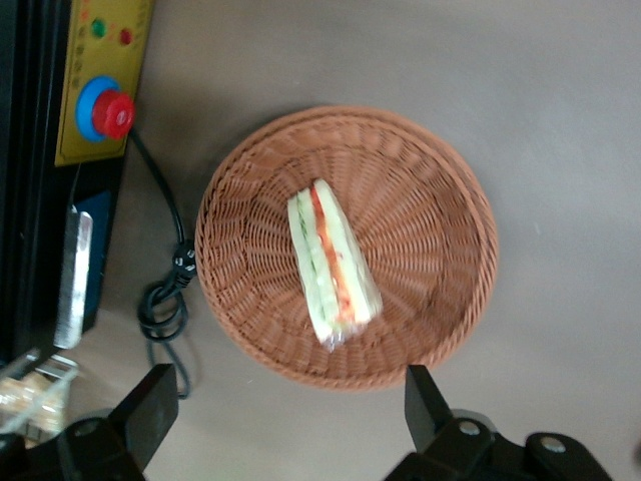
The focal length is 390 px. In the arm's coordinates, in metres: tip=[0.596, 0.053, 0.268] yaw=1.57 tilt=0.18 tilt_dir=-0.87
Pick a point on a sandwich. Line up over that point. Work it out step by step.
Sandwich: pixel (333, 263)
Where the gripper would land: (336, 247)
Error right in the picture ≈ -0.002 m
Error up in the picture ≈ -0.011 m
Picture right, in the arm's axes = (cos(yaw), sin(yaw)) = (cos(1.57), sin(1.57)) = (0.001, 1.000)
Picture up, in the arm's axes = (-sin(yaw), cos(yaw)) = (-1.000, 0.001)
Move = error right × picture right + error up × picture up = -0.002 × (0.001, 1.000) + (-0.011) × (-1.000, 0.001) = (0.011, -0.002) m
New position = tip + move = (0.596, 0.053) + (0.011, -0.002) = (0.607, 0.051) m
Length of the move = √(0.011² + (-0.002)²) = 0.011 m
Lined up already (within 0.02 m)? 0.011 < 0.02, so yes
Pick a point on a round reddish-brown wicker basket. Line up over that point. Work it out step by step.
Round reddish-brown wicker basket: pixel (231, 200)
Where the gripper would land: (336, 247)
Error right in the picture ≈ -0.111 m
Error up in the picture ≈ 0.031 m
Picture right, in the arm's axes = (cos(yaw), sin(yaw)) = (cos(1.57), sin(1.57)) = (0.001, 1.000)
Picture up, in the arm's axes = (-sin(yaw), cos(yaw)) = (-1.000, 0.001)
Move = error right × picture right + error up × picture up = -0.111 × (0.001, 1.000) + 0.031 × (-1.000, 0.001) = (-0.031, -0.111) m
New position = tip + move = (0.596, 0.053) + (-0.031, -0.111) = (0.565, -0.058) m
Length of the move = √((-0.031)² + (-0.111)²) = 0.115 m
Lined up already (within 0.02 m)? 0.115 ≥ 0.02, so no
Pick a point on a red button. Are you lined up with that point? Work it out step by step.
Red button: pixel (111, 114)
Where the gripper would land: (336, 247)
Error right in the picture ≈ -0.192 m
Error up in the picture ≈ 0.114 m
Picture right, in the arm's axes = (cos(yaw), sin(yaw)) = (cos(1.57), sin(1.57)) = (0.001, 1.000)
Picture up, in the arm's axes = (-sin(yaw), cos(yaw)) = (-1.000, 0.001)
Move = error right × picture right + error up × picture up = -0.192 × (0.001, 1.000) + 0.114 × (-1.000, 0.001) = (-0.114, -0.192) m
New position = tip + move = (0.596, 0.053) + (-0.114, -0.192) = (0.482, -0.139) m
Length of the move = √((-0.114)² + (-0.192)²) = 0.223 m
Lined up (within 0.02 m)? 0.223 ≥ 0.02, so no
